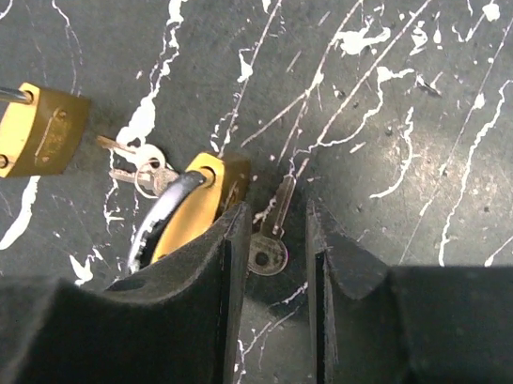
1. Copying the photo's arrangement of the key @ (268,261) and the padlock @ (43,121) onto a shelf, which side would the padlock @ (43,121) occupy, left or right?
Left
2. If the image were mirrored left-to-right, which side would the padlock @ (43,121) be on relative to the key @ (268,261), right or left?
Right
